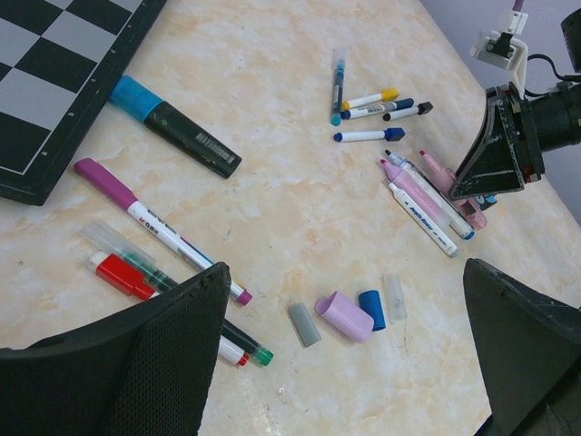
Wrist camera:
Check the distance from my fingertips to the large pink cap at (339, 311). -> approximately 15.3 centimeters
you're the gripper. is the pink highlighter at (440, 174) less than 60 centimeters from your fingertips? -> yes
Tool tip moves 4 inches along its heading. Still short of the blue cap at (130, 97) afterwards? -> yes
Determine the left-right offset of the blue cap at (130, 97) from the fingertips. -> left by 16.2 centimeters
